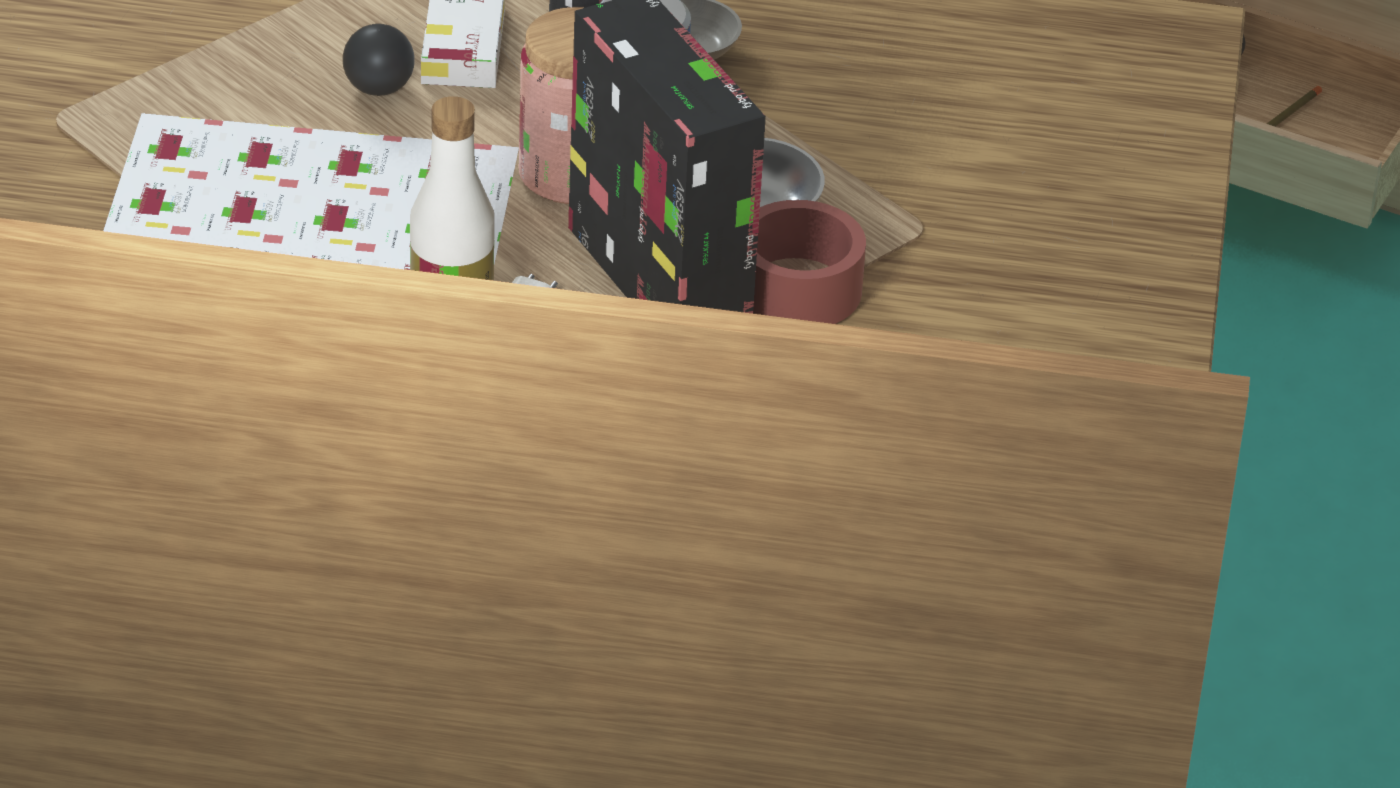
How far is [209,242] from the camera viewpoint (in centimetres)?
329.7

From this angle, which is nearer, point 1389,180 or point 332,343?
point 332,343

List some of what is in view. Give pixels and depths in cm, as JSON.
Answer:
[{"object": "ball", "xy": [378, 59], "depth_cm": 341.0}]

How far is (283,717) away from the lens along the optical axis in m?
3.009

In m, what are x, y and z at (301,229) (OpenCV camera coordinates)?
(-0.302, -0.125, 3.314)

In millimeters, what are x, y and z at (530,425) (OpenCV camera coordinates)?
(-109, 20, 2808)

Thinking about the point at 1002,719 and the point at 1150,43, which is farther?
the point at 1150,43

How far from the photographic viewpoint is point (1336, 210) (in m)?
4.687

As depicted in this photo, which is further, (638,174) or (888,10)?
(888,10)

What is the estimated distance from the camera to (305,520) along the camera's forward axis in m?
2.889

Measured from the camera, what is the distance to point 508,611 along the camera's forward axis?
2914mm

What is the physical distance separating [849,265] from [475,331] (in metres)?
0.533

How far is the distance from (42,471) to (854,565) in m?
0.542

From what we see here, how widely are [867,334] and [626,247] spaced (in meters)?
0.531

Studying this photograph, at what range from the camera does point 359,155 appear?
3.388m

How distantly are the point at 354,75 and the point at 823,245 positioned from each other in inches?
16.05

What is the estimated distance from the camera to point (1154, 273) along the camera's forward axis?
3.322 meters

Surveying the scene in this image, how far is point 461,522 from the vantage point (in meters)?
2.870
